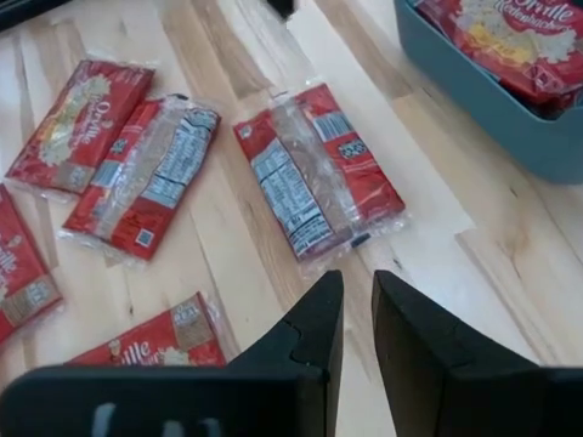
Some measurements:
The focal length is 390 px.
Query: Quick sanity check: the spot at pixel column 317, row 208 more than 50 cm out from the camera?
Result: No.
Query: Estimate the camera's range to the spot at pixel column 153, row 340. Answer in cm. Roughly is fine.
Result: 32 cm.
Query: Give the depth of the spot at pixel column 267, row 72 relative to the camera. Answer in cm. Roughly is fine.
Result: 45 cm.
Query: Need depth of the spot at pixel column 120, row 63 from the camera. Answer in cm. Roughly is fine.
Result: 47 cm.
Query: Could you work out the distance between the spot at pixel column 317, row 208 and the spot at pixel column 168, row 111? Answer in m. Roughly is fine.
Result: 0.19 m.
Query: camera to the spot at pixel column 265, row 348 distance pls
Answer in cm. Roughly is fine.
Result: 6 cm.
